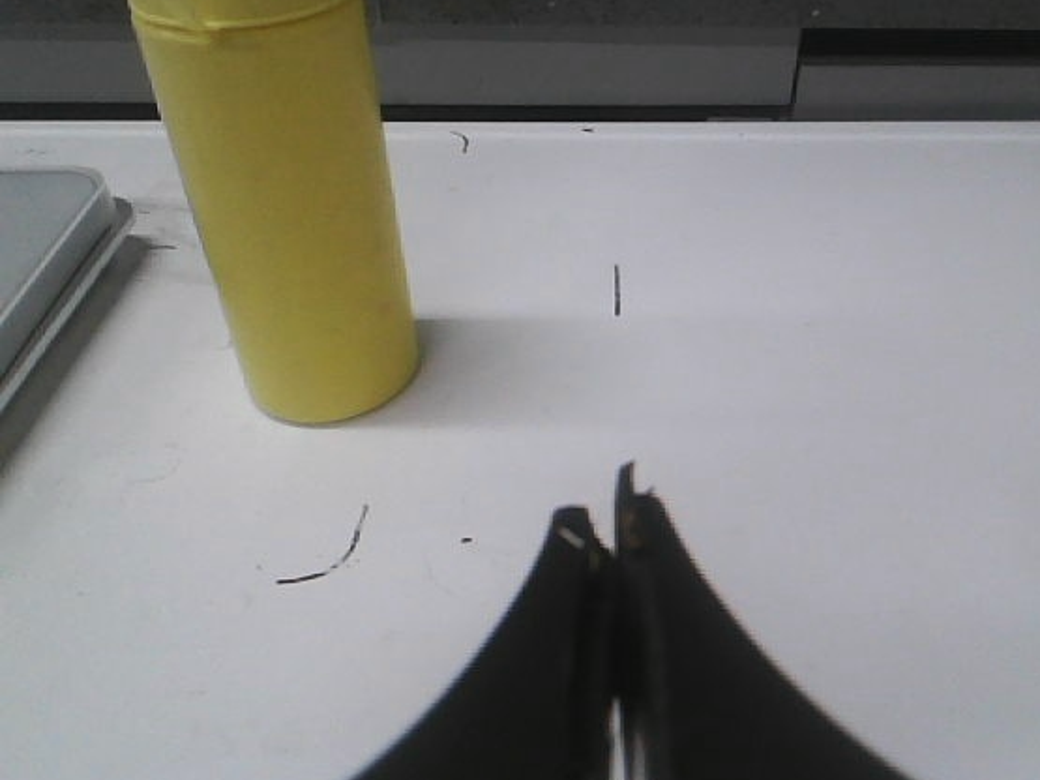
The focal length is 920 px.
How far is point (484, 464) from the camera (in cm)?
31.4
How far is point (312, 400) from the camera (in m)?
0.319
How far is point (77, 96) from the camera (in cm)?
52.0
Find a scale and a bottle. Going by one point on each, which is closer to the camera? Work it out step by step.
Scale: at (47, 257), depth: about 34.7 cm
Bottle: at (282, 194), depth: about 27.0 cm
Depths: 27.0 < 34.7
Answer: bottle
